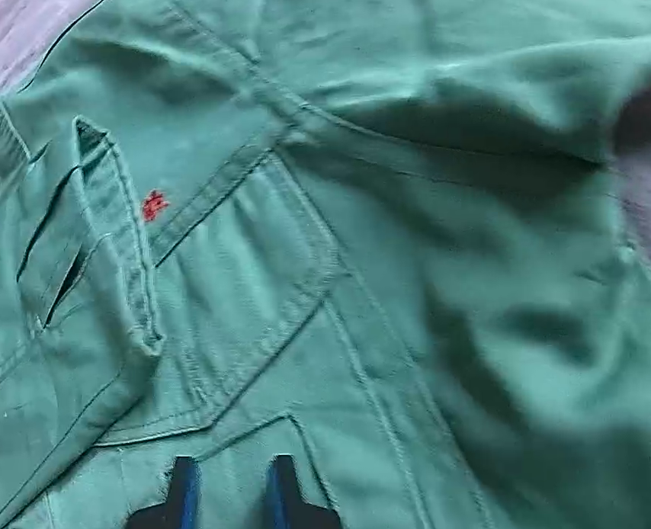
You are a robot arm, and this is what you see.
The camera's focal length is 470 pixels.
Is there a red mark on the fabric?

Yes, a small one.

What depth would a depth sensor at the camera report for the point at (541, 209), in centimetres? A rough figure will do. Leave out the unit.

12

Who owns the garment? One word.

Unknown

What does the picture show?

A green garment with stitched seams and a small red mark lies spread out, with two dark gripper fingers at the bottom edge.

